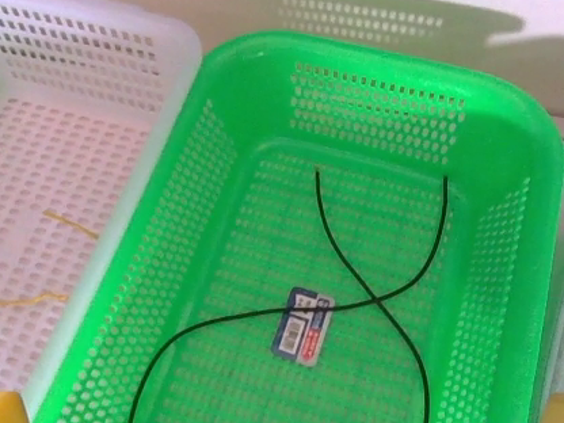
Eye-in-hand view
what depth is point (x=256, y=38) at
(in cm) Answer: About 40 cm
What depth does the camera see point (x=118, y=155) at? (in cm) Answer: About 47 cm
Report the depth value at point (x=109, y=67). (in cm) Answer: About 46 cm
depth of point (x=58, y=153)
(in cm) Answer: About 48 cm
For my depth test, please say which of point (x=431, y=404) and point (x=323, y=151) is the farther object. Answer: Point (x=323, y=151)
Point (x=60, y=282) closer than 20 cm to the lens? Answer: No
